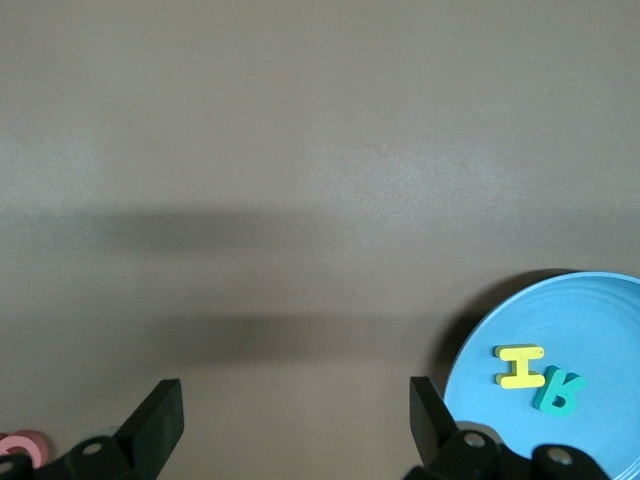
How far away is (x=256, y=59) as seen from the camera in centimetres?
26.2

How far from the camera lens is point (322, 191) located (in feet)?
0.883

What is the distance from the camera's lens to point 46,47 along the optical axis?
256 mm

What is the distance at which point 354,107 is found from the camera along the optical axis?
266mm

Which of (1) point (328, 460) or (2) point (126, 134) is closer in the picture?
(2) point (126, 134)

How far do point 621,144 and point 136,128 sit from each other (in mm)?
342

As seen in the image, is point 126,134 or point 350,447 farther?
point 350,447

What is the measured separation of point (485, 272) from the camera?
0.910ft

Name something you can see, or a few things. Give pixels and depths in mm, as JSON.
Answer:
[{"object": "blue plate", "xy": [589, 330], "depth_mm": 278}]

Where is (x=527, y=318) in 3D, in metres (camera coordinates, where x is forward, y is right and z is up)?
(0.273, 0.146, -0.055)

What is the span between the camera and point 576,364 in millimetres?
279

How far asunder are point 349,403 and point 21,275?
0.247m

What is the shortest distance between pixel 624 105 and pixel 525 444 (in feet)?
0.838

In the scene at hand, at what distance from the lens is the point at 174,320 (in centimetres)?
27.1

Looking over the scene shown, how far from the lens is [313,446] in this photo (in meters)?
0.281

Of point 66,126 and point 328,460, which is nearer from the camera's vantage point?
point 66,126

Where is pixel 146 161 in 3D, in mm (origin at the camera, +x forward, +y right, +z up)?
(263, -120, 55)

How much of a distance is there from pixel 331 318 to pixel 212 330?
8.4 cm
